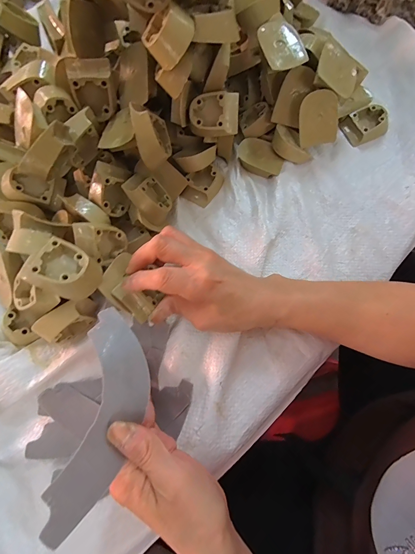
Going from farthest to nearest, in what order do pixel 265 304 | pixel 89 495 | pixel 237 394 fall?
pixel 237 394 → pixel 265 304 → pixel 89 495

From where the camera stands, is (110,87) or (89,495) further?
(110,87)

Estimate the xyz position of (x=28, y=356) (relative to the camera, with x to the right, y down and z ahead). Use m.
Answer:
(-0.165, 0.074, 0.267)

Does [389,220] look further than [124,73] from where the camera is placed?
Yes

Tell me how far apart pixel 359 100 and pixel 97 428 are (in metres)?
0.467

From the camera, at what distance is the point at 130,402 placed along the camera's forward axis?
7.59 inches

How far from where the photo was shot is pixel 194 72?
300 millimetres

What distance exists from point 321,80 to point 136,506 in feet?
1.305

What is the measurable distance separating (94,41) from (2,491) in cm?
41.4

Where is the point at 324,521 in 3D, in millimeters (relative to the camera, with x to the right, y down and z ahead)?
(126, 263, 311)

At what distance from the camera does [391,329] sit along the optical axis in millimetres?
247

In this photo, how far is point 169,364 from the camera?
0.902ft

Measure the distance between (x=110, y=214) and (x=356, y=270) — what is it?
27.1cm

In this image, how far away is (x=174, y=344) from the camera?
27.9 cm

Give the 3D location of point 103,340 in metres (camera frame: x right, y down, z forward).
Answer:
(-0.074, 0.045, 0.205)

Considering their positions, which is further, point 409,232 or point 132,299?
point 409,232

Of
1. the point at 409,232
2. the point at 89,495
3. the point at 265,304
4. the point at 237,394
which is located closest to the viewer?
the point at 89,495

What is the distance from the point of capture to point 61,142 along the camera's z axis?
240 mm

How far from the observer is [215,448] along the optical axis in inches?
9.97

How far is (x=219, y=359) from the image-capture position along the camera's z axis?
27.0 cm

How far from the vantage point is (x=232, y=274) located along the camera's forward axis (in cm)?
24.6

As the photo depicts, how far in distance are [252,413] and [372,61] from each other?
1.657 ft

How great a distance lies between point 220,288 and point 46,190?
220 mm
